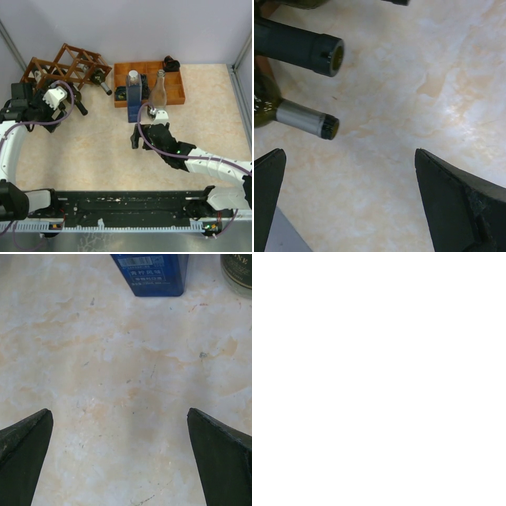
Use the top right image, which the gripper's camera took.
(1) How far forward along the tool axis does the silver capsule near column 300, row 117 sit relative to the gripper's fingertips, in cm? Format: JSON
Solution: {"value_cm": 9.3}
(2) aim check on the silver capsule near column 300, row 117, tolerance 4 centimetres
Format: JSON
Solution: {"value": false}
